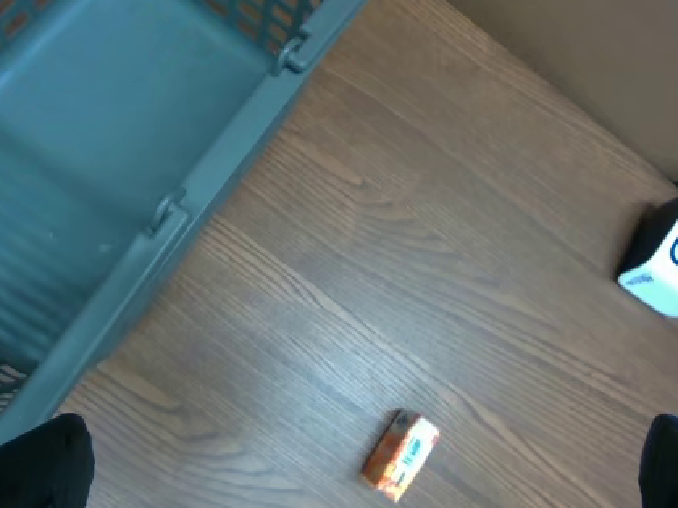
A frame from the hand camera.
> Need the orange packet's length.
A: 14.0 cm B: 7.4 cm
B
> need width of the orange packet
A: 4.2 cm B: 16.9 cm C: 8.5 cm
A
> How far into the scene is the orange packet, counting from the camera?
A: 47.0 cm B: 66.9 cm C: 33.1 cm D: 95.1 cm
A
